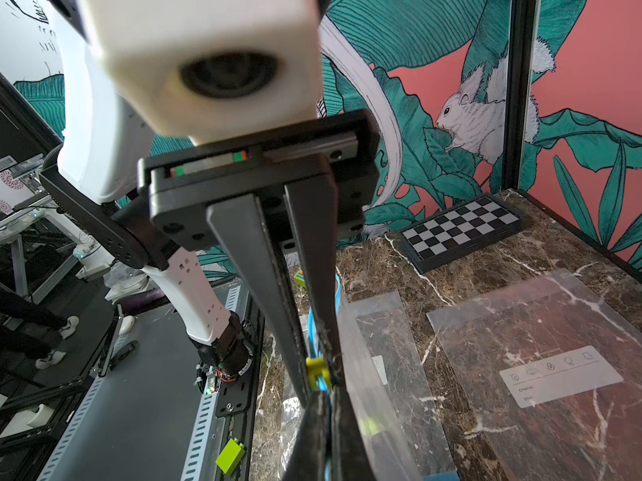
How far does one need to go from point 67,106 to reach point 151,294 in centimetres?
75.5

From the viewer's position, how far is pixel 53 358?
218.7 cm

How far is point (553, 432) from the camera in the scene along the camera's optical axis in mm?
344

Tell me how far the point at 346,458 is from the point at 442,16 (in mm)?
706

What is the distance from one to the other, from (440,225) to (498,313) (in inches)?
9.00

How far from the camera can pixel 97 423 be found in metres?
0.617

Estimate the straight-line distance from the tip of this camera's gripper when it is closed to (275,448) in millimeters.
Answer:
458

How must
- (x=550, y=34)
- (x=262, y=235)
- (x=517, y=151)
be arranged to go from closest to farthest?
(x=262, y=235) → (x=550, y=34) → (x=517, y=151)

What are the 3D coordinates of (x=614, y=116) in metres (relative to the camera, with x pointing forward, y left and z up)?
(0.441, -0.486, 0.191)

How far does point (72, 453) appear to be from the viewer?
0.583 meters

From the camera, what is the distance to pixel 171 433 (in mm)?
534

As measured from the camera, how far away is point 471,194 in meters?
0.764

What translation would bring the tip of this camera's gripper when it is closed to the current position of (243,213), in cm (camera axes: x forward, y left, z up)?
(1.1, 3.2, 6.2)

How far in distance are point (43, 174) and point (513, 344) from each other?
660 mm

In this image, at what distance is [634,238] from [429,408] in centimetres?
45.5

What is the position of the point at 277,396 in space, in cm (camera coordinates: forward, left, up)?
(51.6, 8.3, -28.2)

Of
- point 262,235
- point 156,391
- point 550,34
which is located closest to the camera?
point 262,235

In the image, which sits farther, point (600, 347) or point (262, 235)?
point (600, 347)

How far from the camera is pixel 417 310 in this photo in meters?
0.544

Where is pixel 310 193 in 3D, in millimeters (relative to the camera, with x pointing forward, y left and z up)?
(112, 4, 18)

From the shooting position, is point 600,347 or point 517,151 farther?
point 517,151

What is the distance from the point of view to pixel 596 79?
45.4 cm

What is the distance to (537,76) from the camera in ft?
1.855

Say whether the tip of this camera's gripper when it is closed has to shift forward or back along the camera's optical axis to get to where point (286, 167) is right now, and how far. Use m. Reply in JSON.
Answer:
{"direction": "forward", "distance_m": 0.018}

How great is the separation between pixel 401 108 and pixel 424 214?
294mm

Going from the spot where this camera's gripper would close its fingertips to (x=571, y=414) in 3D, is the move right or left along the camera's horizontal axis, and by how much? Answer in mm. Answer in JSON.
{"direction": "right", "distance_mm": 335}

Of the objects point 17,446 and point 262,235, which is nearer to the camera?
point 262,235
